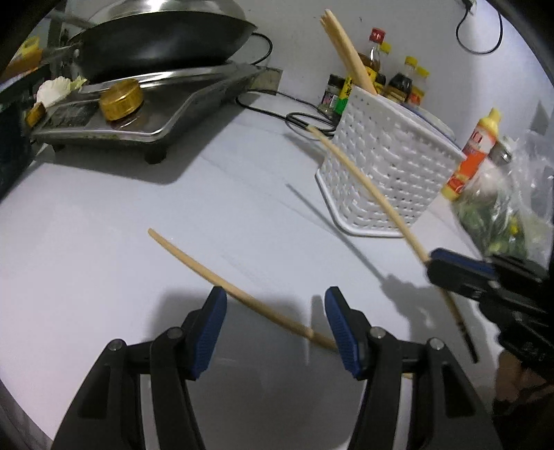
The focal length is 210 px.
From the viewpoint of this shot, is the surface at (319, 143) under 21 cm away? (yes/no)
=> No.
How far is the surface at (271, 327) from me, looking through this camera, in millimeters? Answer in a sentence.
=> The estimated depth of the surface at (271, 327) from the camera is 124 mm.
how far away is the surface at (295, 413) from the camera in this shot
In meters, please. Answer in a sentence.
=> The surface at (295, 413) is at a depth of 0.090 m.
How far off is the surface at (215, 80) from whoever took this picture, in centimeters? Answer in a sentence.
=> The camera is separated from the surface at (215, 80) by 18.9 cm.
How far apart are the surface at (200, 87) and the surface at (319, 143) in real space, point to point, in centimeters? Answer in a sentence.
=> The vector from the surface at (200, 87) to the surface at (319, 143) has a length of 20.7 cm.
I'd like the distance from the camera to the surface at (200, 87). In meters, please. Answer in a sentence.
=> Measured from the camera, the surface at (200, 87) is 0.163 m away.
